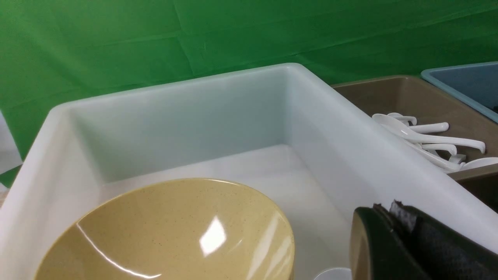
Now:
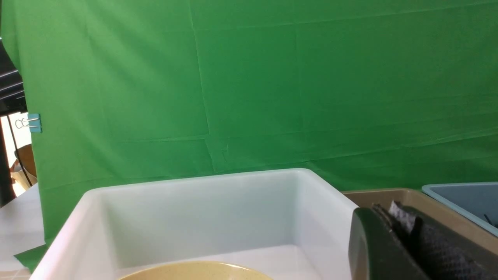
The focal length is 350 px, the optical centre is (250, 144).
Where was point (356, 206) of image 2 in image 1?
[353, 105]
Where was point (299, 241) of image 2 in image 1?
[291, 141]
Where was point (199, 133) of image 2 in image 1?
[170, 30]
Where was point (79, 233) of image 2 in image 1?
[49, 159]
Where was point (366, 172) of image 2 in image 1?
[362, 61]
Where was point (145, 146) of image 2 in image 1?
[109, 49]
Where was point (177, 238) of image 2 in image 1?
[162, 149]
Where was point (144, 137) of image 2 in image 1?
[105, 39]
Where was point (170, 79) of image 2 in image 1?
out of view
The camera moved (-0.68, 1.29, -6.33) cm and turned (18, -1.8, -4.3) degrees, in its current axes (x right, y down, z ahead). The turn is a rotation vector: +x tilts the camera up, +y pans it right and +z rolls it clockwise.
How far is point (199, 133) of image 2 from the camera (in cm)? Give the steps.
Match in image 1: (170, 30)
Lens distortion: small
With the camera's turn undone = (170, 30) rotated by (-18, 1.8, 4.3) degrees = (190, 139)
Shift in x = 190 - 199 = -9 px, too small to triangulate
Depth by eye ≈ 67.0 cm
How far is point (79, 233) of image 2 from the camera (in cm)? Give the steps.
Match in image 1: (49, 159)
Lens distortion: small
With the camera's turn undone = (49, 159) rotated by (-18, 1.8, 4.3) degrees = (47, 257)
Shift in x = 47 - 79 = -32 px
Pixels from centre = 47 - 250 = -203 px
Depth = (focal length * move right - pixels from centre * move ahead) / shift = (350 * (-0.68) - (-203) * (-6.33)) / (-32) = (-238 - 1284.99) / (-32) = -1522.99 / (-32) = 47.6 cm
